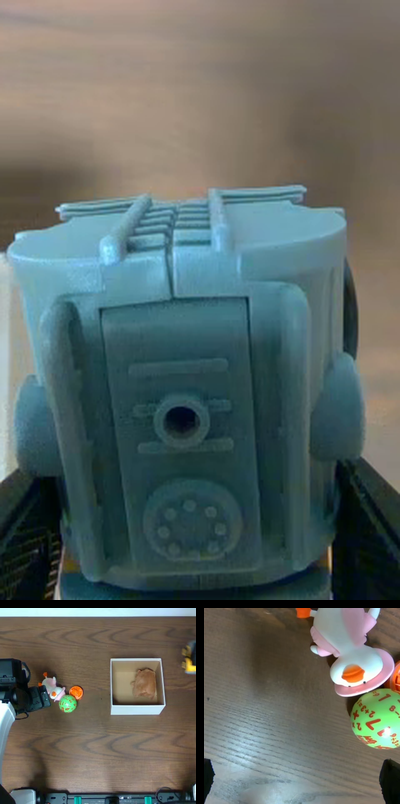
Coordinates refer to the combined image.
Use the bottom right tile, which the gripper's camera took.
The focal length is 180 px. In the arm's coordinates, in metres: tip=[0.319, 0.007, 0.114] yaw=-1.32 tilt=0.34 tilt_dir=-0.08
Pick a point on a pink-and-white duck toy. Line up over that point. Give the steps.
Pink-and-white duck toy: at (349, 648)
Going straight down, the gripper lands at: (280, 720)
Error right in the image ≈ 0.064 m
Error up in the image ≈ 0.079 m
Image right, in the arm's axes = (cos(yaw), sin(yaw)) = (cos(-1.32), sin(-1.32)) = (0.248, -0.969)
Image up, in the arm's axes = (-sin(yaw), cos(yaw)) = (0.969, 0.248)
Move = error right × image right + error up × image up = 0.064 × (0.248, -0.969) + 0.079 × (0.969, 0.248) = (0.092, -0.042) m
New position = tip + move = (0.319, 0.007) + (0.092, -0.042) = (0.411, -0.035) m
Length of the move = √(0.092² + (-0.042)²) = 0.101 m
Already lined up (within 0.02 m)? 0.101 ≥ 0.02, so no
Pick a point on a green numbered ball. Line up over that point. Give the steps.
Green numbered ball: at (383, 719)
Going straight down, the gripper lands at: (280, 720)
Error right in the image ≈ 0.093 m
Error up in the image ≈ 0.013 m
Image right, in the arm's axes = (cos(yaw), sin(yaw)) = (cos(-1.32), sin(-1.32)) = (0.248, -0.969)
Image up, in the arm's axes = (-sin(yaw), cos(yaw)) = (0.969, 0.248)
Move = error right × image right + error up × image up = 0.093 × (0.248, -0.969) + 0.013 × (0.969, 0.248) = (0.036, -0.087) m
New position = tip + move = (0.319, 0.007) + (0.036, -0.087) = (0.355, -0.080) m
Length of the move = √(0.036² + (-0.087)²) = 0.094 m
Already lined up (within 0.02 m)? 0.094 ≥ 0.02, so no
